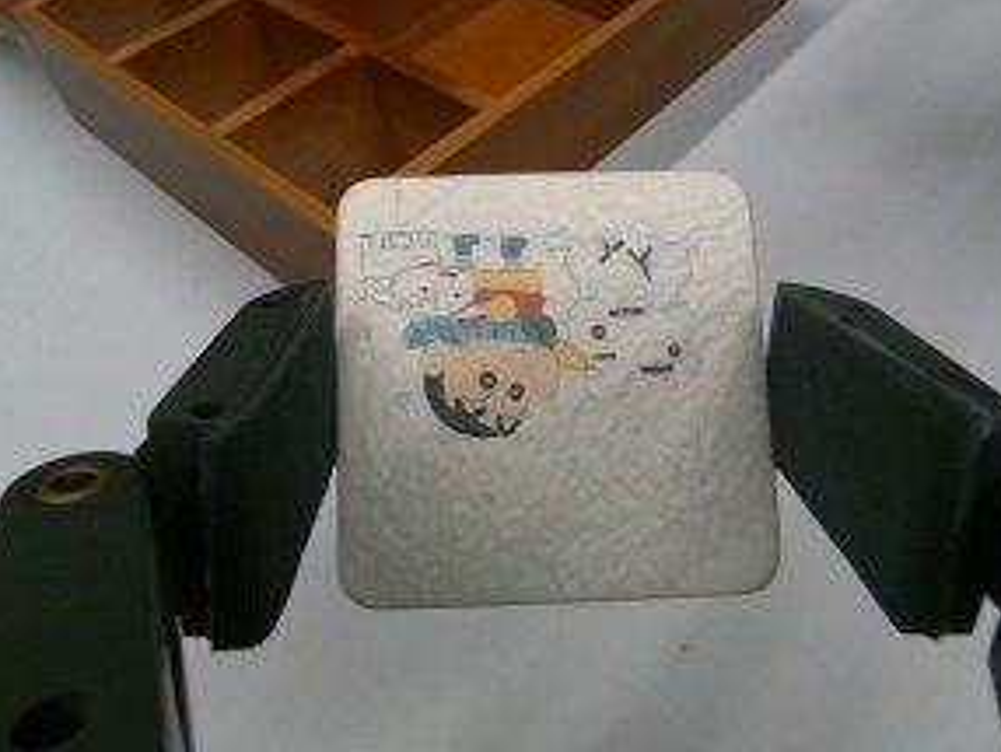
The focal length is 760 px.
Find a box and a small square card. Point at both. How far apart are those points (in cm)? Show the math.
Box: at (449, 43), depth ≈ 33.6 cm
Small square card: at (558, 452), depth ≈ 9.2 cm
Gap across the image ≈ 14.6 cm
Depth gap = 33.6 - 9.2 = 24.4 cm
Straight-line distance = √(gap across the image² + depth gap²) = √(14.6² + 24.4²) = 28.4 cm
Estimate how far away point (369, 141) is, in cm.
27.1
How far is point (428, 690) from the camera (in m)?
0.175
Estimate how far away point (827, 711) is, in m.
0.168
